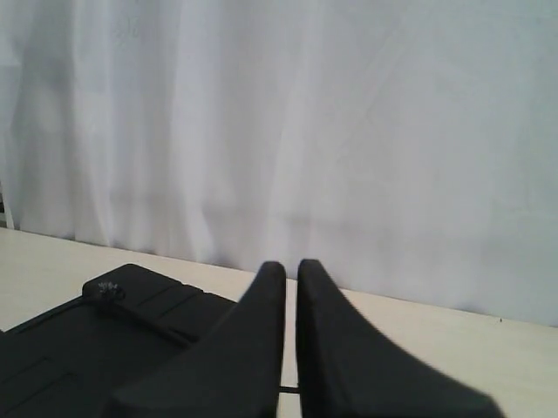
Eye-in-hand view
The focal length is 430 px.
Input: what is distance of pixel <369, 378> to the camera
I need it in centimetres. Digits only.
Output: 6.0
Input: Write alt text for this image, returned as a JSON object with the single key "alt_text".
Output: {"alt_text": "Dark gripper fingers in front of a pale tabletop holding a flat black object, with a white curtain behind."}
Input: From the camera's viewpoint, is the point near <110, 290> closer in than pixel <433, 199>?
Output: yep
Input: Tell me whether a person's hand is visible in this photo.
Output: No, there is no hand in view.
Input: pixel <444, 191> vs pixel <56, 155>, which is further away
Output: pixel <56, 155>
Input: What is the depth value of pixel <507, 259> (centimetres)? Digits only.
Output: 64.6
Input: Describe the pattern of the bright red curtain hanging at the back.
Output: The curtain is white and plain, not red.
